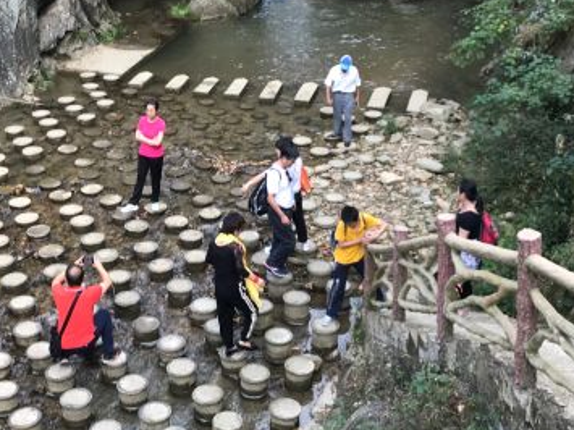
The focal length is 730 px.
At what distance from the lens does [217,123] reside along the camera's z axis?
523 inches

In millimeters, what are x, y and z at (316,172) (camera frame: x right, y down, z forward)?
(453, -683, 11452)

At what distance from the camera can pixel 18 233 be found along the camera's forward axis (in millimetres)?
9864

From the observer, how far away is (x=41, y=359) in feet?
25.0

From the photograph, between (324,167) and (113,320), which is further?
(324,167)

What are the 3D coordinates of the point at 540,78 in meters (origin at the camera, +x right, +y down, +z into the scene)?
(3.38, -1.83, 9.71)

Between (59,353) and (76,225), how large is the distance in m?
2.77

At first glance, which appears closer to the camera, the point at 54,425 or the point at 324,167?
the point at 54,425

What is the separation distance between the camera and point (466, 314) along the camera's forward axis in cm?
594

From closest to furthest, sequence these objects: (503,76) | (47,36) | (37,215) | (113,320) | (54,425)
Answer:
(54,425) < (113,320) < (37,215) < (503,76) < (47,36)

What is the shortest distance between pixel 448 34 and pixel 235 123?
7269 millimetres

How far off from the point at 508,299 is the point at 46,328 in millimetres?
4941

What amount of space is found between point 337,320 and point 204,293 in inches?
65.0

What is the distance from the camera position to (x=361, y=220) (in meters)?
7.98

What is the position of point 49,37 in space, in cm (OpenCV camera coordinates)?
(-499, -372, 1493)

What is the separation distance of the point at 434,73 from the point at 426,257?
9691mm

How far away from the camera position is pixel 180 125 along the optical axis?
13.2 meters

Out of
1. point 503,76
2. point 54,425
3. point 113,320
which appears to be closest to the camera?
point 54,425

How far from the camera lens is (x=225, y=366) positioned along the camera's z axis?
7.71m

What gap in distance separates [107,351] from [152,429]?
1.12m

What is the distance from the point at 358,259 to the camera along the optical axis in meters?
7.98

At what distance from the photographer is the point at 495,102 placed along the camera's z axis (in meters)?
10.4
